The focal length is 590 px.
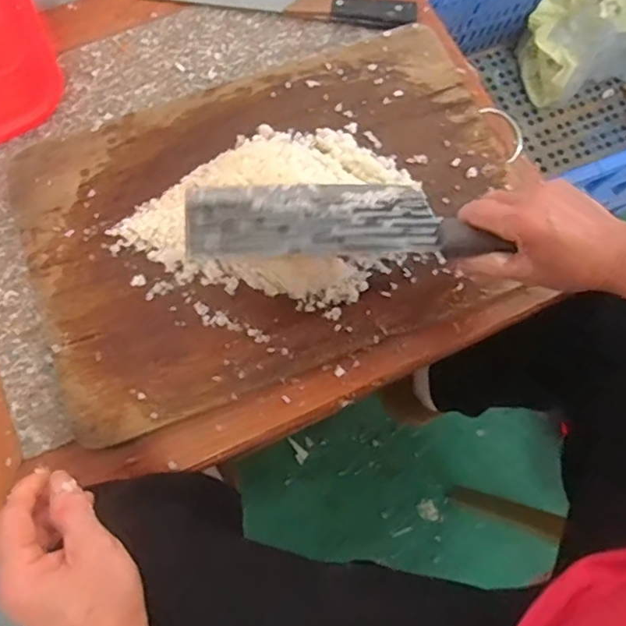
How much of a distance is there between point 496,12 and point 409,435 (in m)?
0.751

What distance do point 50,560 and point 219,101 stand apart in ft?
1.340

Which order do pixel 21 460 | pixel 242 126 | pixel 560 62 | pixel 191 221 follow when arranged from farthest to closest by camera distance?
pixel 560 62 > pixel 242 126 > pixel 21 460 > pixel 191 221

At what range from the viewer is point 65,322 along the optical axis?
0.487 metres

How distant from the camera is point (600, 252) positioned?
388 millimetres

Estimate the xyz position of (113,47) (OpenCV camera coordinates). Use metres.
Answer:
(-0.212, -0.282, 0.591)

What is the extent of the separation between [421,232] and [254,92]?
23.7cm

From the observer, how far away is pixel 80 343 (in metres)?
0.487

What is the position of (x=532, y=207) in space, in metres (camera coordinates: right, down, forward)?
(0.147, -0.071, 0.400)

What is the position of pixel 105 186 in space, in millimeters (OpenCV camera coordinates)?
(-190, -116, 520)

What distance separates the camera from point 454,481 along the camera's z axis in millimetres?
941

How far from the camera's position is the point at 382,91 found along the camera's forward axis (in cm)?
56.4

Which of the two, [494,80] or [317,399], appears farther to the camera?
[494,80]

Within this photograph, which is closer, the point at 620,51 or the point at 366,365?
the point at 366,365

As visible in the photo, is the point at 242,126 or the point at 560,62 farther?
the point at 560,62

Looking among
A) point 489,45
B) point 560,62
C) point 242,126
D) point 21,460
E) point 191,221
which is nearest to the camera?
point 191,221

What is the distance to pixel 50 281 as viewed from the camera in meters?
0.496

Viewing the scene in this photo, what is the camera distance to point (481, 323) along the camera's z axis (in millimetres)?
536

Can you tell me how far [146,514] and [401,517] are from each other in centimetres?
55.2

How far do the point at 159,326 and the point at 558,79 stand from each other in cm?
87.2

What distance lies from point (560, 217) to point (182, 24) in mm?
441

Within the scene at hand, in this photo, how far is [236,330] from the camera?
0.494 m

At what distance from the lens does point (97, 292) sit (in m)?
0.497
